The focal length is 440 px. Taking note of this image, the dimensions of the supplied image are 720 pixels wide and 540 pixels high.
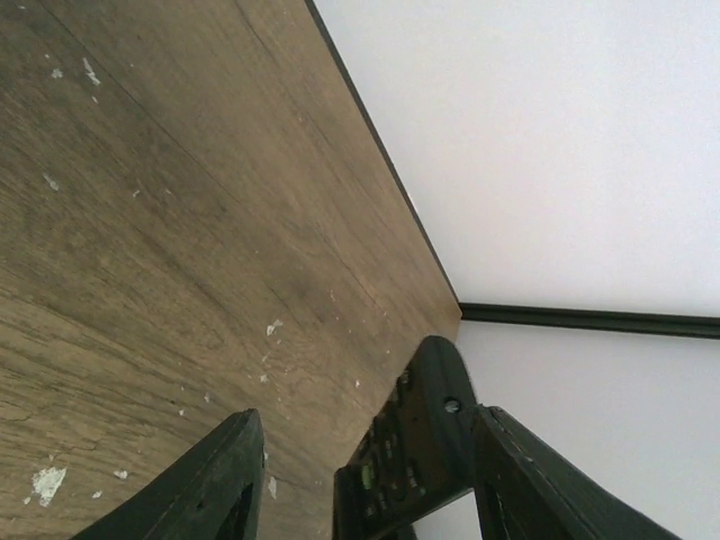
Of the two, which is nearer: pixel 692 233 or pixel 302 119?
pixel 302 119

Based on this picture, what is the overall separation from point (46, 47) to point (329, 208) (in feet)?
0.925

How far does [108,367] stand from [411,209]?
0.528 meters

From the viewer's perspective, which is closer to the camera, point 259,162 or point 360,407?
point 259,162

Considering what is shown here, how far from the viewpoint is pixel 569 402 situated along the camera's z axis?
775 mm

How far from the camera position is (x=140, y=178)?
11.23 inches

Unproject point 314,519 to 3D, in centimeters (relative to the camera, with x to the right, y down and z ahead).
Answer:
(-5.3, 26.0, 46.4)

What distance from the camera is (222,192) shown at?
0.346 m

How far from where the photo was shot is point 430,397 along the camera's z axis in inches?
4.63

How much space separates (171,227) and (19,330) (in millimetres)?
110

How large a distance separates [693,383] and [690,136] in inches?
17.64

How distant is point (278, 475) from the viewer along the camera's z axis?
412 millimetres

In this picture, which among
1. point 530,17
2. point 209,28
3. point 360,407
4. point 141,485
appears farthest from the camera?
point 360,407

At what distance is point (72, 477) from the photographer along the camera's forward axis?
252mm

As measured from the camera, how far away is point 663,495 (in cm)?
65.2

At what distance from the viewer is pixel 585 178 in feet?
1.866

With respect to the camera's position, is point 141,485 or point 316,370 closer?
point 141,485

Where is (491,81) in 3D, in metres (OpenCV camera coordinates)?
(0.142, -0.216, 0.492)

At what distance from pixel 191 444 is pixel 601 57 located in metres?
0.511

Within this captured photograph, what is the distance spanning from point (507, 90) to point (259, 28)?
0.279 meters

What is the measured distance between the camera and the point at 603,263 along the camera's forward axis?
2.317ft

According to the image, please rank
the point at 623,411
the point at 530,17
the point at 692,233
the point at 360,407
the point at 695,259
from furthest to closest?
the point at 623,411 > the point at 695,259 > the point at 692,233 > the point at 360,407 > the point at 530,17

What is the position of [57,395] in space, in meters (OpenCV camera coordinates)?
(-0.172, 0.068, 0.244)
